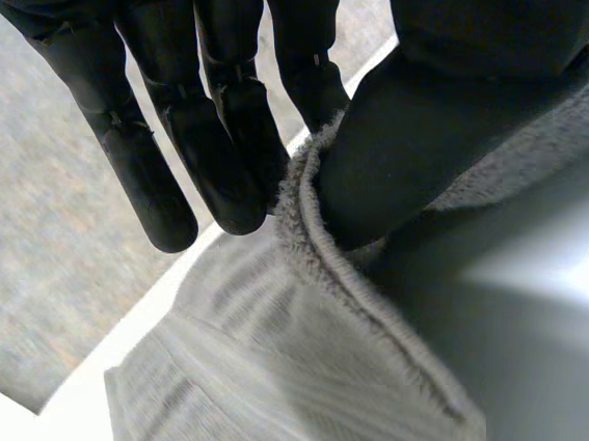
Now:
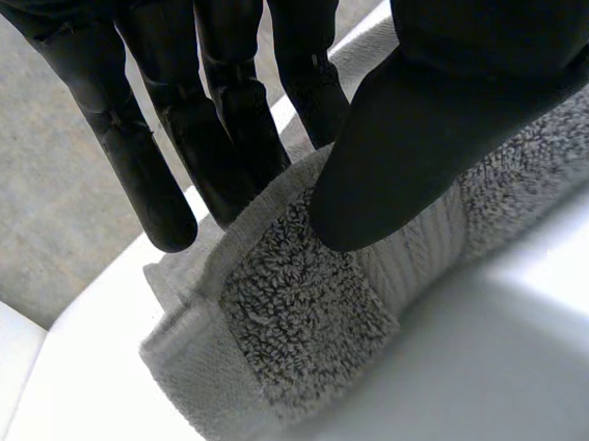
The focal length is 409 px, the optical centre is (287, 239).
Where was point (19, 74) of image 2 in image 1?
[13, 156]
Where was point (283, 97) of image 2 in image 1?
hidden
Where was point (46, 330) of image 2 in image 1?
[36, 414]
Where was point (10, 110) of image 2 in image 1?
[4, 191]
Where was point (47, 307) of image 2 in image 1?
[38, 389]
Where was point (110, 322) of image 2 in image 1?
[96, 407]
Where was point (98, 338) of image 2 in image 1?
[81, 427]
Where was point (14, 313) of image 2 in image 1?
[2, 398]
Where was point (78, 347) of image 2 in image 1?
[62, 436]
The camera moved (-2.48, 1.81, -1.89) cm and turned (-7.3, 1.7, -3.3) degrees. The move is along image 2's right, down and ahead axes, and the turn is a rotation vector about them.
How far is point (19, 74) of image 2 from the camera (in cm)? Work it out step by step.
In image 1: (13, 156)
Lens distortion: small
With the camera's turn undone = (13, 156) rotated by (7.3, -1.7, 3.3) degrees = (-9, 80)
Shift in x = -9 − 19 = -28 px
Pixels from centre = -9 − 287 = -296 px
Depth = (focal length × move right − pixels from centre × move ahead) ÷ shift = (409 × (-2.48) − (-296) × (-1.89)) ÷ (-28) = (-1014.32 − 559.44) ÷ (-28) = -1573.76 ÷ (-28) = 56.2 cm
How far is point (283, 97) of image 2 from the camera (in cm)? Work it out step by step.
In image 1: hidden, so can't triangulate
Depth by eye ≈ 68.8 cm
